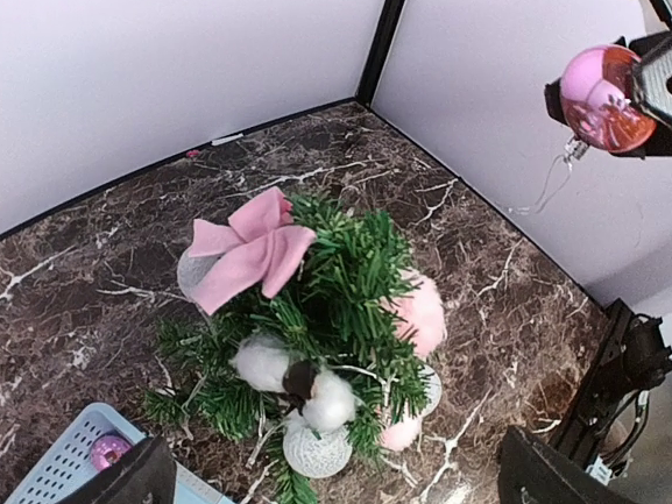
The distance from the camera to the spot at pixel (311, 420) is 20.1cm.
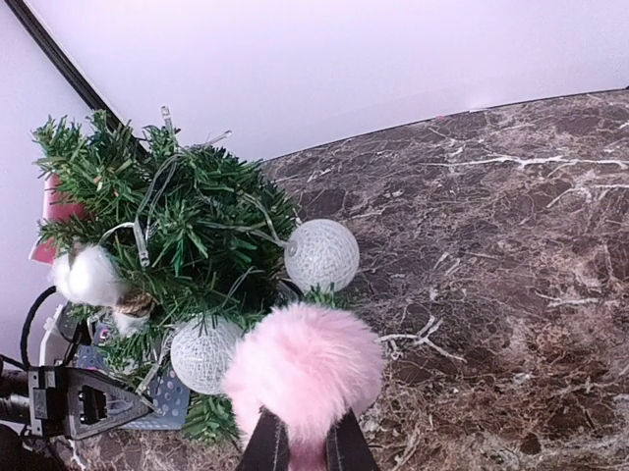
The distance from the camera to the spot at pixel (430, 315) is 29.4cm.
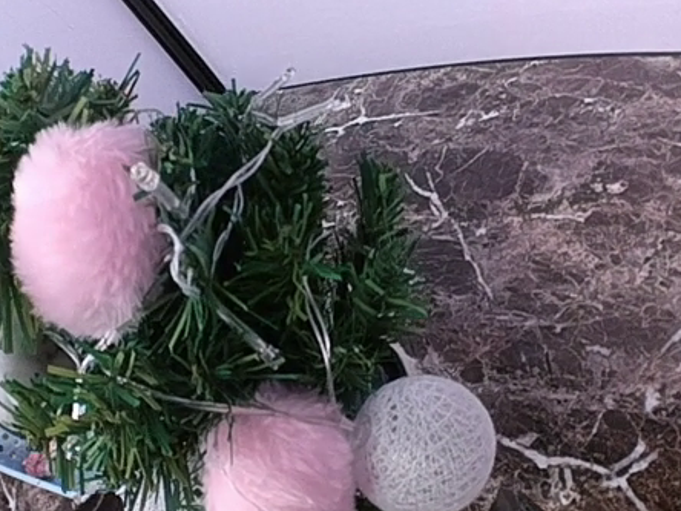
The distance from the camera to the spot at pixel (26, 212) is 11.0cm.
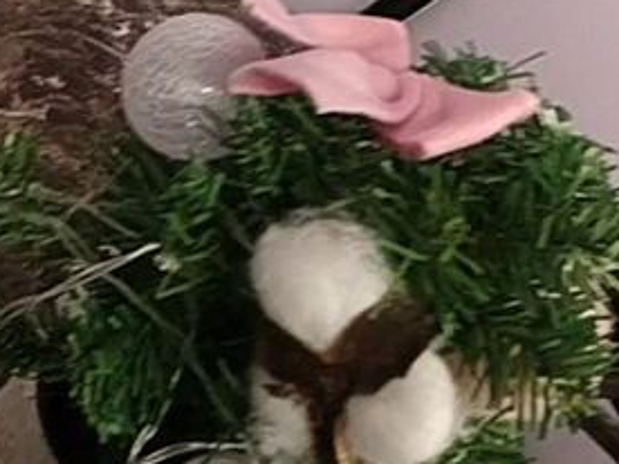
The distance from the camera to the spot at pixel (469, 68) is 24.3cm.
